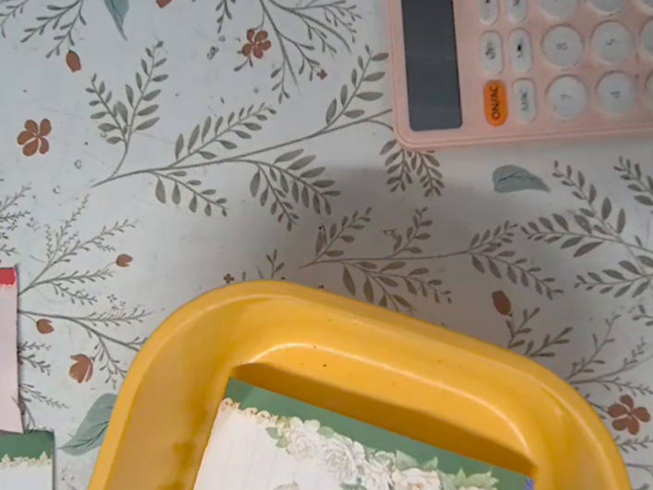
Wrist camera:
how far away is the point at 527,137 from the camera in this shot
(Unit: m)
0.245 m
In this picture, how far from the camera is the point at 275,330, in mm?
240 mm
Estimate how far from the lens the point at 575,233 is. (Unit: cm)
25.1 cm
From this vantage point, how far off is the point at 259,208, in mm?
272 mm
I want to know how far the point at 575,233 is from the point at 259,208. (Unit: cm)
13.3 cm
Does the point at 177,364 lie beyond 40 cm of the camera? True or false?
False
